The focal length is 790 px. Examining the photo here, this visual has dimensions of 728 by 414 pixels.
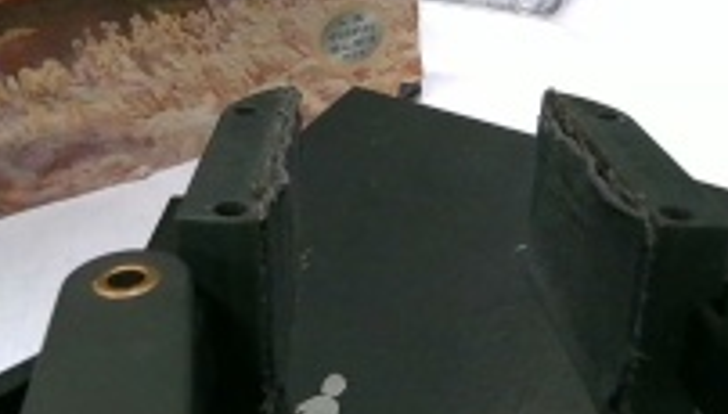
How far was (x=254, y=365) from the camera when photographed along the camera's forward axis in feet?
0.26

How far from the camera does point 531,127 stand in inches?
10.99

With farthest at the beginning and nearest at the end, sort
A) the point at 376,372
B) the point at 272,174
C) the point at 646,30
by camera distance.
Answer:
the point at 646,30
the point at 376,372
the point at 272,174

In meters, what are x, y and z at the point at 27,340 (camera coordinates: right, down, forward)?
(-0.100, 0.039, 0.237)

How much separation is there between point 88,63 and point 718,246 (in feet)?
0.76

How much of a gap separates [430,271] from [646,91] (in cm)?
14.8

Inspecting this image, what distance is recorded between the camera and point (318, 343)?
0.562 feet

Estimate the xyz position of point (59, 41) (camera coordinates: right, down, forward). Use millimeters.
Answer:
(-100, -55, 252)

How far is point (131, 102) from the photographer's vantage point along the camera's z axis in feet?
0.90

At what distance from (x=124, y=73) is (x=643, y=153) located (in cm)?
21.6

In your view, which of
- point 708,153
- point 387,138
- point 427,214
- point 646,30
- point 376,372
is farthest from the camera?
point 646,30

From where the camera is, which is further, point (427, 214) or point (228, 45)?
point (228, 45)

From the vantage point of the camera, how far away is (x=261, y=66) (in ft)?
0.92

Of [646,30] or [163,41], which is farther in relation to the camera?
[646,30]

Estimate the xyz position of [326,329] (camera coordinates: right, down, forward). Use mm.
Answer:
(-8, 26, 174)

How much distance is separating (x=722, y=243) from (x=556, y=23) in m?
0.28

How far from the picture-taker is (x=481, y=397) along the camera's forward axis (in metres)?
0.16

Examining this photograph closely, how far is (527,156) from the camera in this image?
8.17 inches

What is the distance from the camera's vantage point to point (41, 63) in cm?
25.4

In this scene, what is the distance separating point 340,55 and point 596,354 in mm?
218

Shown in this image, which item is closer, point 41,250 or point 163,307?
point 163,307

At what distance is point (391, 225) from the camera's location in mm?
195

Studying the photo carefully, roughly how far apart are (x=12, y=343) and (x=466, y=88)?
182 mm
